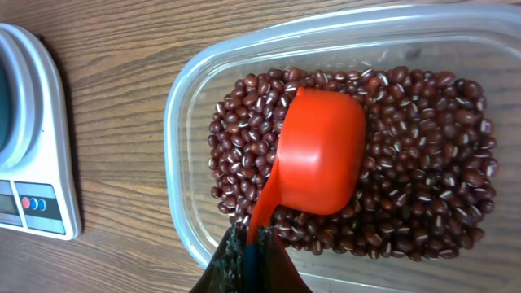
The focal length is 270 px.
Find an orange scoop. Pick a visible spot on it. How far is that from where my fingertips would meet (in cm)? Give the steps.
Where the fingertips would meet: at (257, 242), depth ≈ 9.5 cm
Orange scoop: at (312, 181), depth ≈ 10.9 cm
Ahead = object depth − fingertip depth = 10.9 − 9.5 = 1.4 cm
Right of the fingertips ≈ 2.2 cm
Down from the fingertips ≈ -2.0 cm
Straight-line distance = √(ahead² + right² + down²) = √(1.4² + 2.2² + (-2.0)²) = 3.3 cm
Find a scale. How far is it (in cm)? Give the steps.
Location: (38, 203)
Edge pixels: (40, 43), (40, 234)
Apparent size = 234 − 43 = 191 px
Physical size ≈ 19.8 cm
Distance from the camera = focal length × physical size ÷ apparent size = 270 × 19.8 ÷ 191 = 28.0 cm
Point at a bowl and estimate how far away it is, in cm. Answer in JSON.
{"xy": [387, 35], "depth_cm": 9.7}
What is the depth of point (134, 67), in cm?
23.0
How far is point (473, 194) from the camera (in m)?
0.115
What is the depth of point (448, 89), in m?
0.118
